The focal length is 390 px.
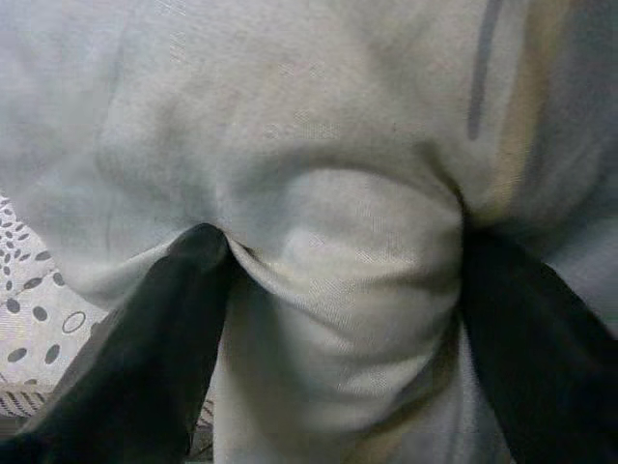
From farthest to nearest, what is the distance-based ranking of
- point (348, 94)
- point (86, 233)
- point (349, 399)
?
1. point (86, 233)
2. point (349, 399)
3. point (348, 94)

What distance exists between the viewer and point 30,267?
0.617 ft

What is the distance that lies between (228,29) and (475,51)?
0.039 m

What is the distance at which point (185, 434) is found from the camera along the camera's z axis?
68mm

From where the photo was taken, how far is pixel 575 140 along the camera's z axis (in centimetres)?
6.7

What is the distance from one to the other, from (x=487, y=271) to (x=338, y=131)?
0.132ft

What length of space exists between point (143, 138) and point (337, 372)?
61 mm

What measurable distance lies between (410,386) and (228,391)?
43 mm

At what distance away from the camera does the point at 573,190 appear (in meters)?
0.073

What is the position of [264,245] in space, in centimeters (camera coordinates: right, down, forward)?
(-1.0, 0.3, 8.1)

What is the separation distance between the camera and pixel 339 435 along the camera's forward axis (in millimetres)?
87

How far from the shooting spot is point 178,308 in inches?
2.54

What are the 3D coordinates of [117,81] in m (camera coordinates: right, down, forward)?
(-0.038, -0.028, 0.075)

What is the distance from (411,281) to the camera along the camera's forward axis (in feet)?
0.235

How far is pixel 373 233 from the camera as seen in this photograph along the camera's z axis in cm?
6.9

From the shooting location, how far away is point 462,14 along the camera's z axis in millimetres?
58

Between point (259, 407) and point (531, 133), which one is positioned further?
point (259, 407)

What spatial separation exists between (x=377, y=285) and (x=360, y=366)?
19 millimetres

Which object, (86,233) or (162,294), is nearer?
(162,294)

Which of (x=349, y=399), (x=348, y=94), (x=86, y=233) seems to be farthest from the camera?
(x=86, y=233)

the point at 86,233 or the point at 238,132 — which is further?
the point at 86,233

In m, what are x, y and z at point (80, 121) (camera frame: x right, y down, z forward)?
(-0.051, -0.024, 0.085)
